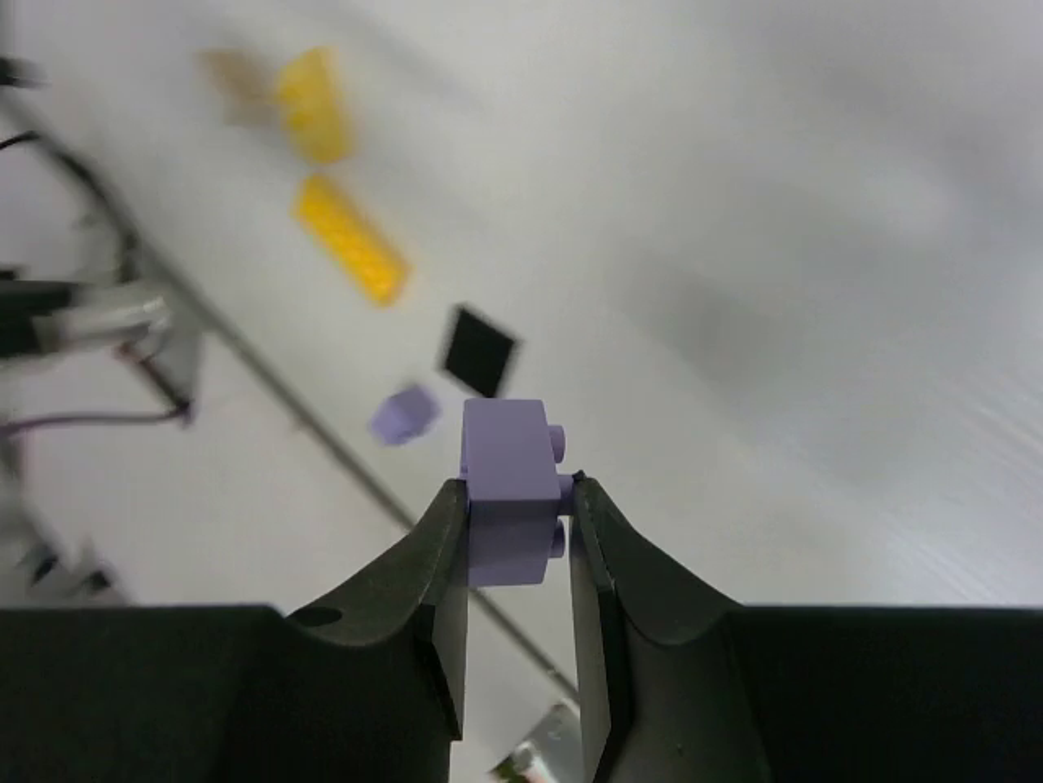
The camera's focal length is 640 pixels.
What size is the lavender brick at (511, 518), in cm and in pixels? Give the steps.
Actual size ≈ 4.2 cm
Edge pixels: (511, 400), (511, 584)
Size in the image = 584 - 400 = 184 px
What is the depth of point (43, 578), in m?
1.241
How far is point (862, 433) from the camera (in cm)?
27.8
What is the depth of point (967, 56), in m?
0.222
